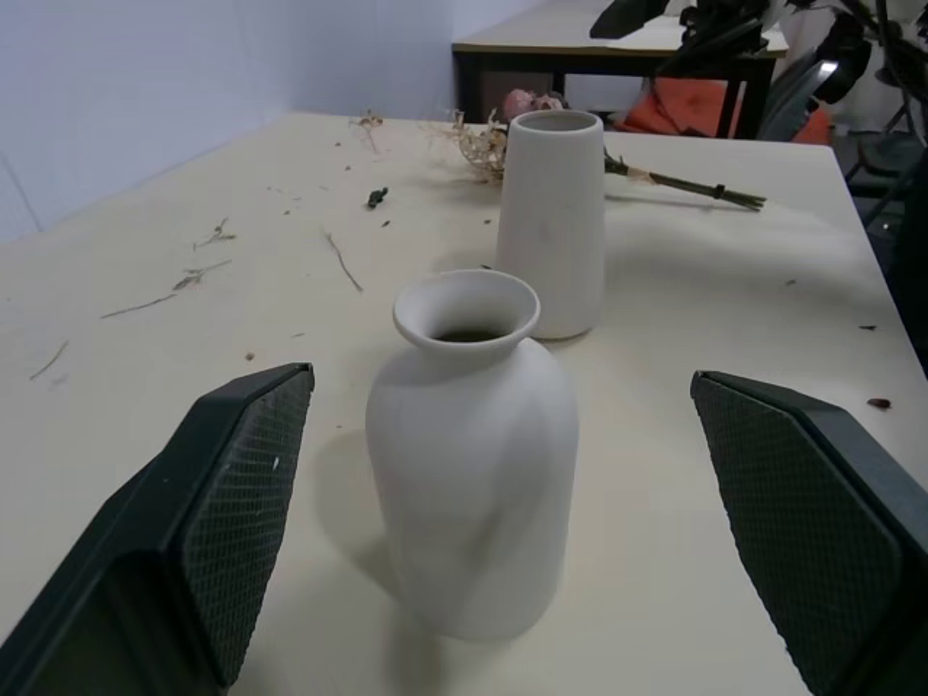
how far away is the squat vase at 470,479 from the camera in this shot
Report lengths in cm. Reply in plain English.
Its depth is about 17.3 cm.

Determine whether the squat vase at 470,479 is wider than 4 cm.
Yes

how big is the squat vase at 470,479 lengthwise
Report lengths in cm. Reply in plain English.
Maybe 13.8 cm.

